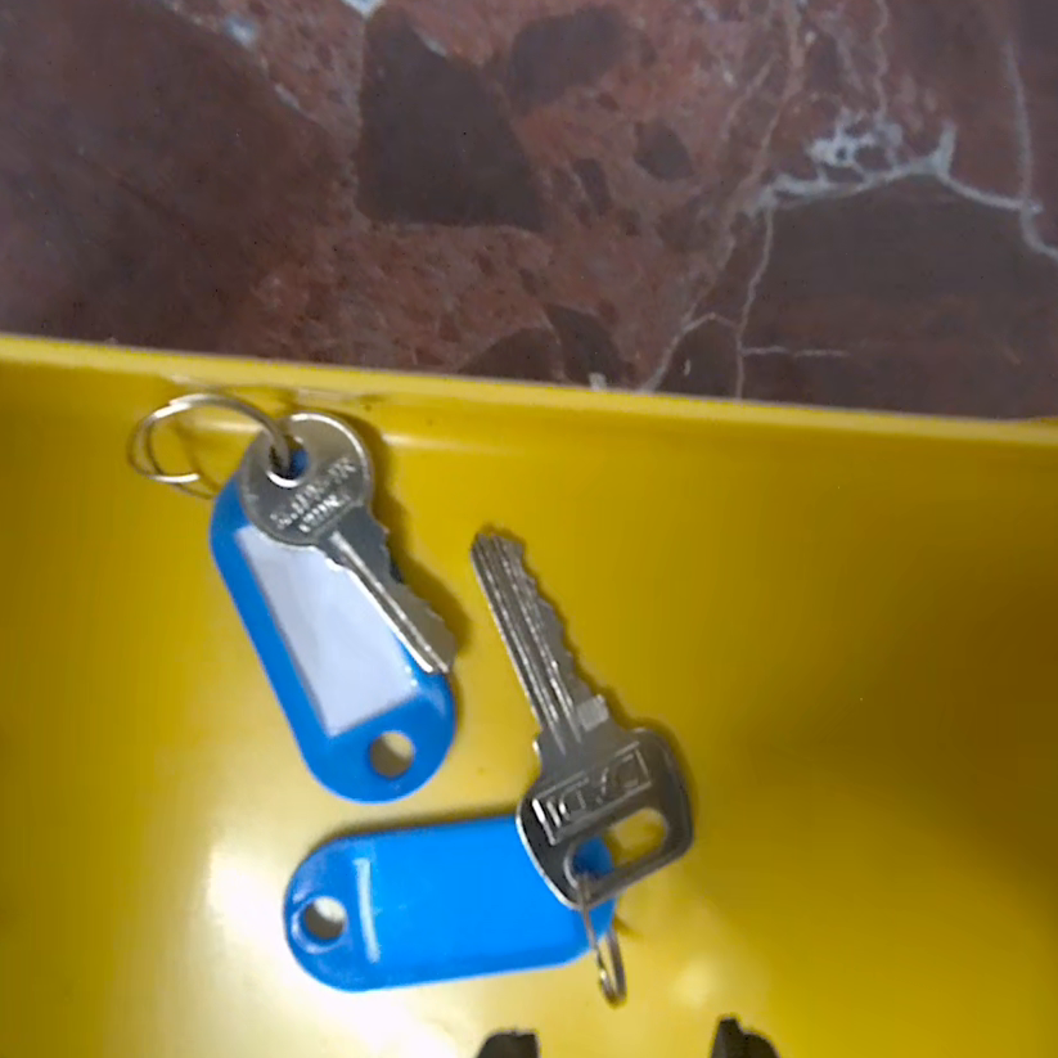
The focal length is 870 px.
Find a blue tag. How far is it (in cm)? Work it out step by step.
Location: (421, 904)
Edge pixels: (286, 921), (552, 888)
Apparent span = √((552 − 286)² + (921 − 888)²) = 268 px
Actual span ≈ 4.0 cm
Depth = focal length × actual span / apparent span = 870 × 4.0 / 268 = 13.0 cm
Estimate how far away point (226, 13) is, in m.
0.117
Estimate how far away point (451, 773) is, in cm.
12.9
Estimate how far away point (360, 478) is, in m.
0.120
